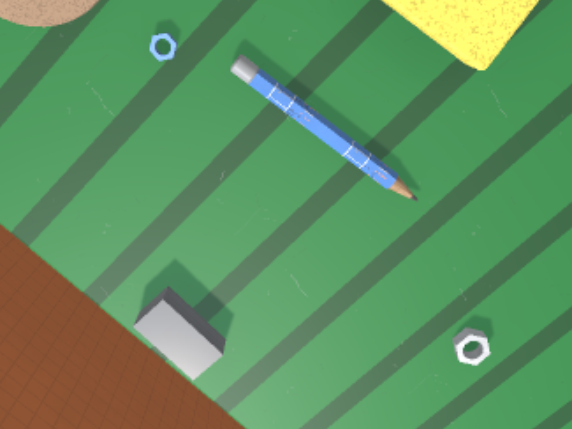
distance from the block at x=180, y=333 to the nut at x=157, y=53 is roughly 0.158 m
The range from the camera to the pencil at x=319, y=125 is 0.394 m.
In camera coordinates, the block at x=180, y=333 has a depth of 0.419 m.
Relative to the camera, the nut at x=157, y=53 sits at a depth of 0.386 m.
